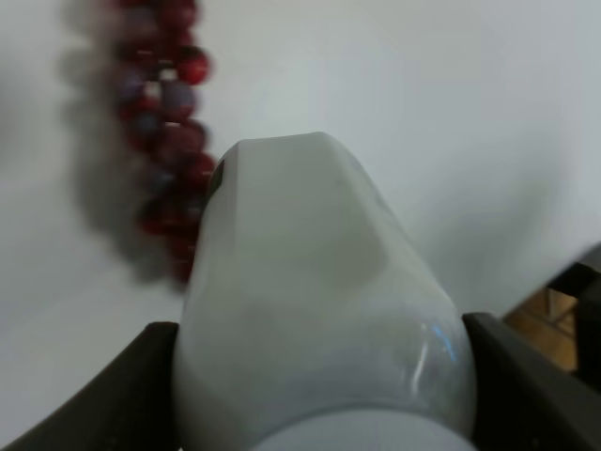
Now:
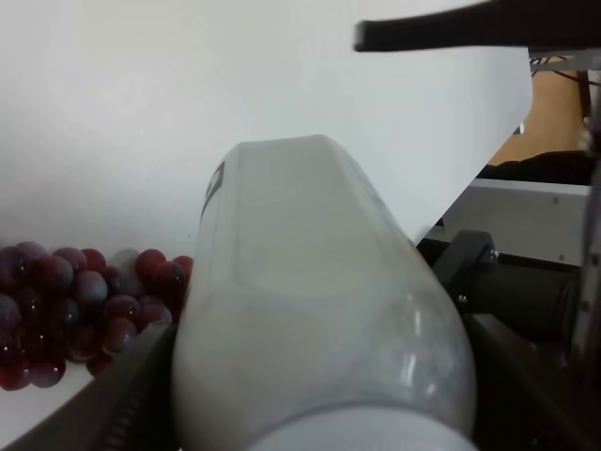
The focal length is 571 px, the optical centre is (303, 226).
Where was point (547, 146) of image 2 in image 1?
out of view
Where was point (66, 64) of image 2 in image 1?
[303, 22]
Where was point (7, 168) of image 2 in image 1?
[238, 112]
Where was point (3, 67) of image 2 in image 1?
[252, 17]
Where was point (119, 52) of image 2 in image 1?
[348, 17]
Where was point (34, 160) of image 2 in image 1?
[259, 108]
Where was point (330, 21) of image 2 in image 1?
[541, 13]
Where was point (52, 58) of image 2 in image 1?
[292, 15]
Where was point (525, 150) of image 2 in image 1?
out of view
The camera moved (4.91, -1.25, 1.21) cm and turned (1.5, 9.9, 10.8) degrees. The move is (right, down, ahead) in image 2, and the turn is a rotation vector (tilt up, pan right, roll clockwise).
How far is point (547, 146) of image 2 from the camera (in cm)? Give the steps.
In image 1: out of view, so can't triangulate
Estimated depth ≈ 311.4 cm
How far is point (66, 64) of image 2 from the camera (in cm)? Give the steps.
In image 1: (303, 22)
Lens distortion: small
With the camera's turn undone = (303, 22) rotated by (-1.5, -9.9, -10.8) degrees = (167, 48)
Disparity in x = 167 - 66 = 101 px
Pixels from centre = 167 - 303 = -136 px
Depth = (focal length * move right - pixels from centre * move ahead) / disparity = (571 * 4.91 - (-136) * 1.21) / 101 = (2803.61 - (-164.56)) / 101 = 2968.17 / 101 = 29.4 cm
